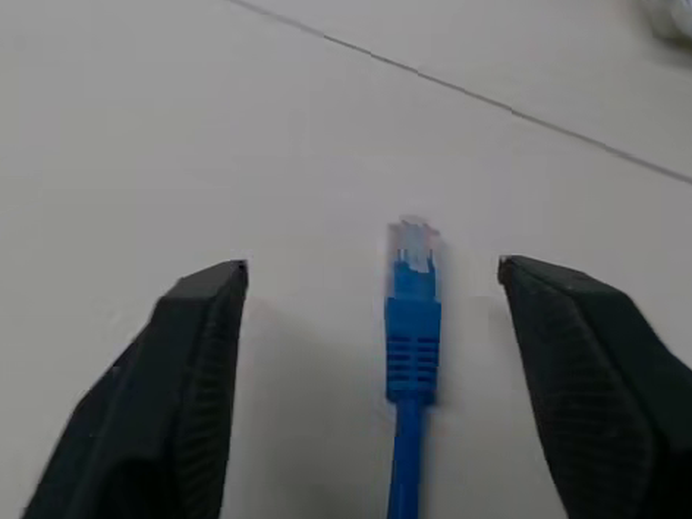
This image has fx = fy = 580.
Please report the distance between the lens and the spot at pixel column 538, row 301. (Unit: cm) I'd say 8.9 cm.
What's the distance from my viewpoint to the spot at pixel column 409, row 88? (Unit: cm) I'd say 16.3 cm.
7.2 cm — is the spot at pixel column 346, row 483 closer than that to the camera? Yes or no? No.
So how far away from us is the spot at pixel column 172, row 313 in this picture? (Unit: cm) 7.4 cm or so.
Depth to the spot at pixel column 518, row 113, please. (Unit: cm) 16.0 cm or so.
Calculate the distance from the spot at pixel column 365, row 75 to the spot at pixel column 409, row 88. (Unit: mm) My estimate is 13 mm.
